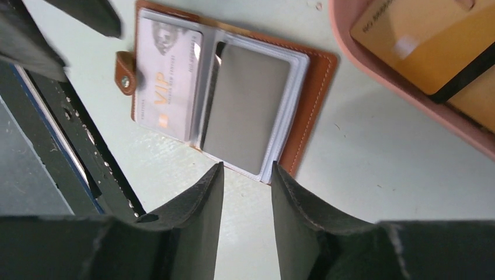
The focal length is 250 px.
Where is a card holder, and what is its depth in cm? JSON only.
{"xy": [243, 95], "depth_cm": 17.4}
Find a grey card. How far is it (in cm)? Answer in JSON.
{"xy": [253, 73], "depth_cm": 16.7}
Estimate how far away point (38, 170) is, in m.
0.34
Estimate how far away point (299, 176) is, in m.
0.19
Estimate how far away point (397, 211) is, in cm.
16.7
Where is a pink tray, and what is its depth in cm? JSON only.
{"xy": [437, 112], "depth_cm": 10.9}
